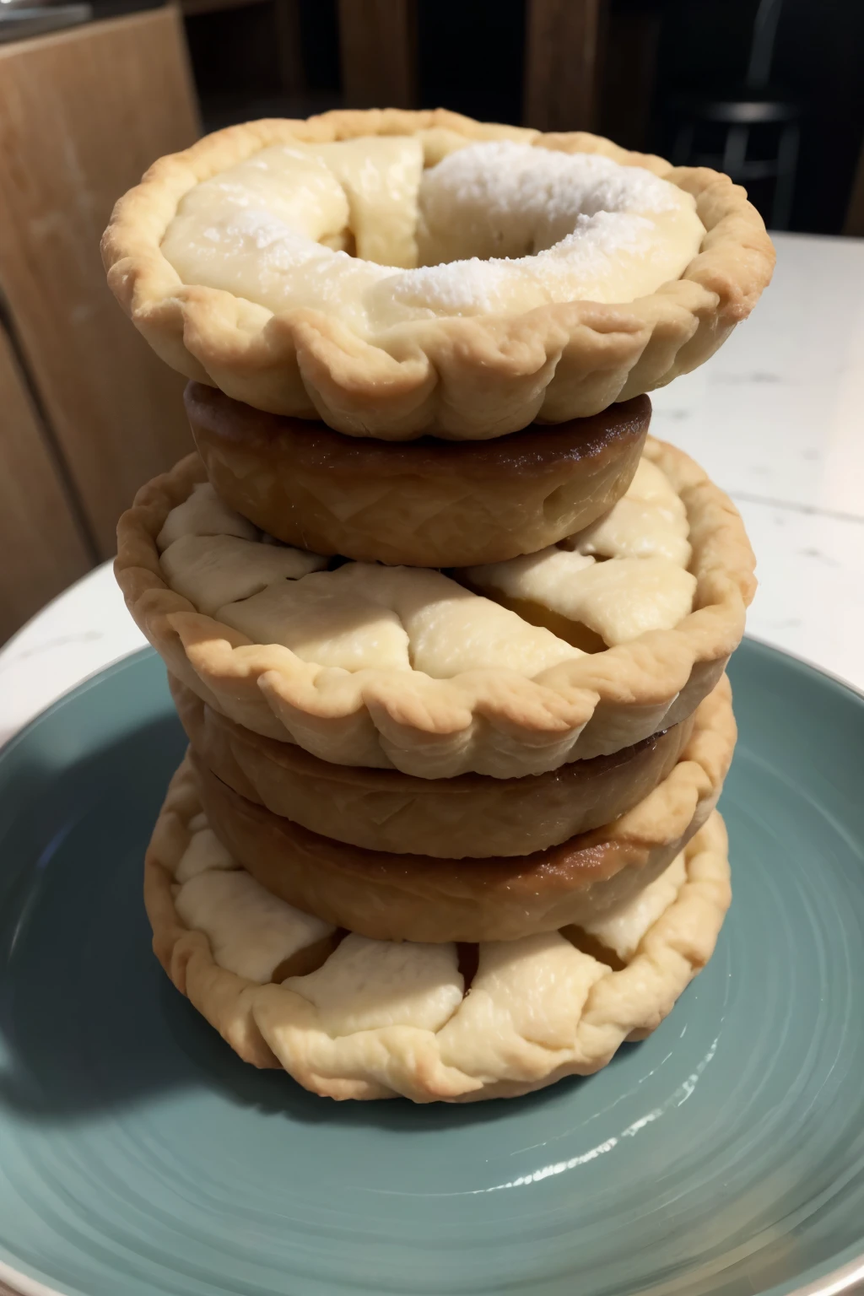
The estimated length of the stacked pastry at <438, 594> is 7 inches.
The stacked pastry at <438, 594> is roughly 5 inches across.
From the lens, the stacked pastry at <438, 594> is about 11 inches away.
